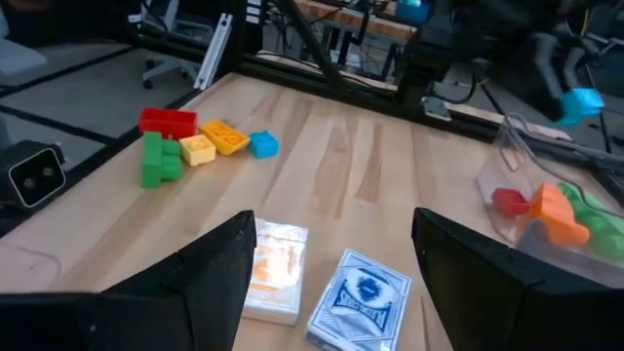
**Question:** How far is the point at column 136, row 55 from me, looking through this camera in meters?
**Answer:** 2.659 meters

**Question:** Can you measure the point at column 240, row 35 to the point at column 136, row 55 in meters?
**Answer:** 2.567 meters

**Question:** Give me the range from the camera to the point at column 240, row 35. (in meters)
**Answer:** 0.598 meters

**Question:** Please report the distance between the lens and the point at column 126, row 53. (in meters)
**Answer:** 2.655 meters

**Question:** What distance is there between the point at column 431, row 87 and the point at column 526, row 288 in meters?
**Answer:** 0.620 meters

**Question:** how far apart the point at column 558, row 278 and the point at column 126, row 53
(in meters)
**Answer:** 3.218 meters

**Question:** Depth estimate for the point at column 319, row 129, please. (in meters)
**Answer:** 0.526 meters

**Question:** Depth to the point at column 558, row 278, please. (in meters)
**Answer:** 0.065 meters

